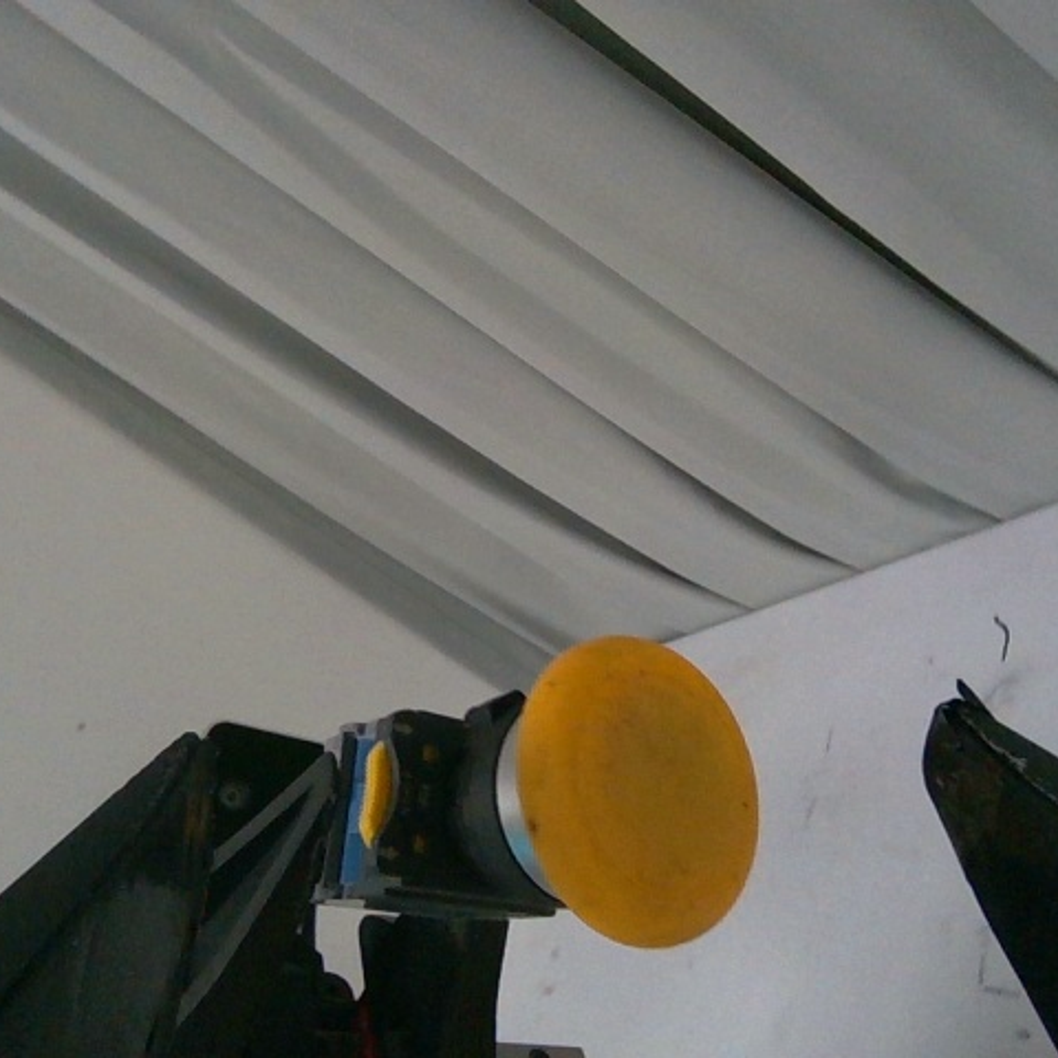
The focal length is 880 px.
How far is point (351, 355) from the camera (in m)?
0.63
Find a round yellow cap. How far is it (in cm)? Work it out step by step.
Pixel: (635, 781)
Edge pixels: (638, 640), (638, 946)
Span in the image = 946 - 640 = 306 px
Actual span: about 4.0 cm
Distance from the camera = focal length * actual span / span in the image = 880 * 4.0 / 306 = 11.5 cm
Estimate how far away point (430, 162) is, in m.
0.46
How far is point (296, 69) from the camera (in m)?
0.45
